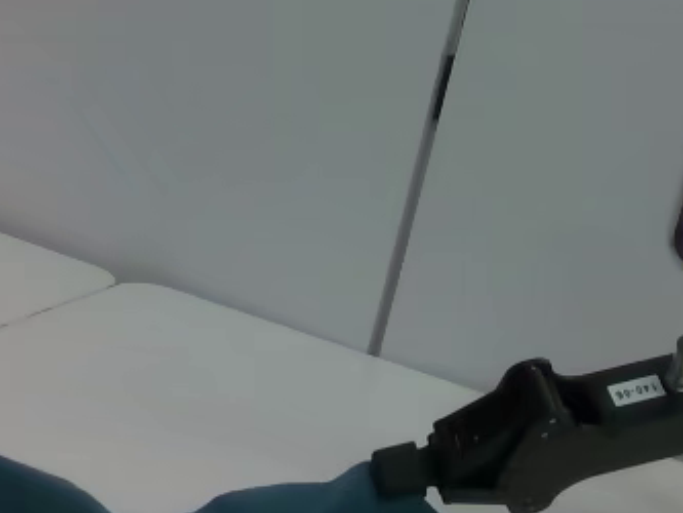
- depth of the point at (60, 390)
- 65.0 centimeters.
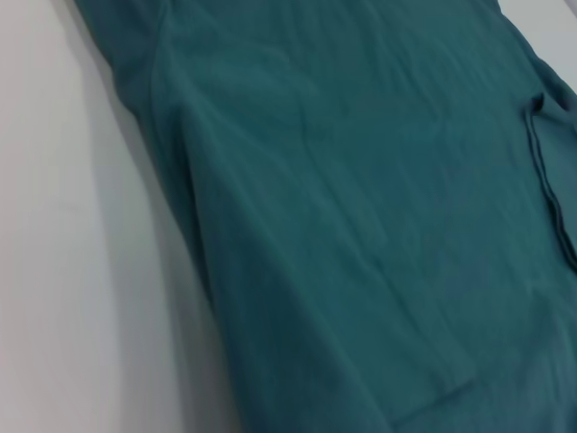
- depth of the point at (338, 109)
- 34.1 centimeters.
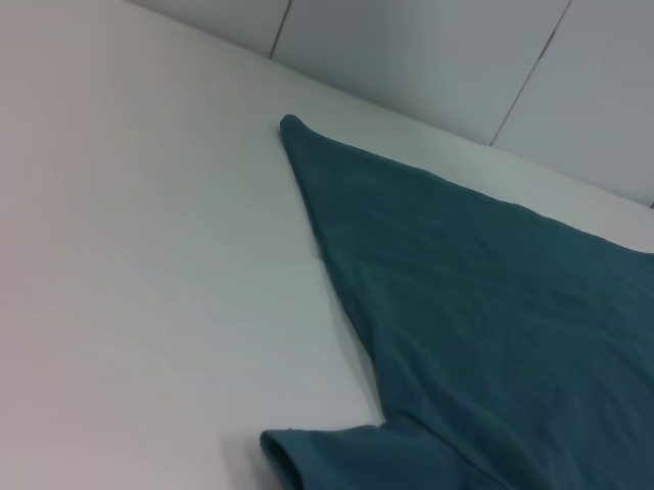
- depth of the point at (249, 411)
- 25.5 centimeters.
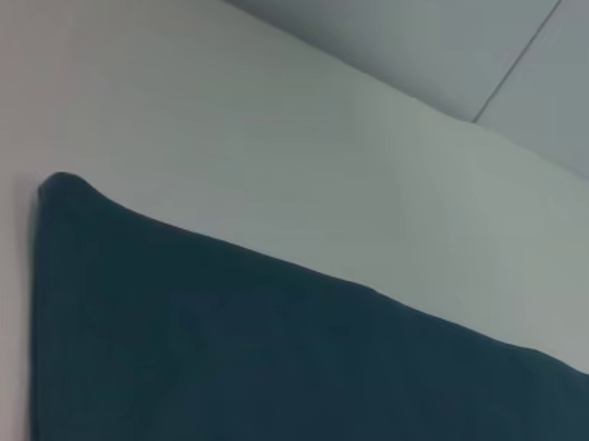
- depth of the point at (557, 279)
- 69.6 centimeters.
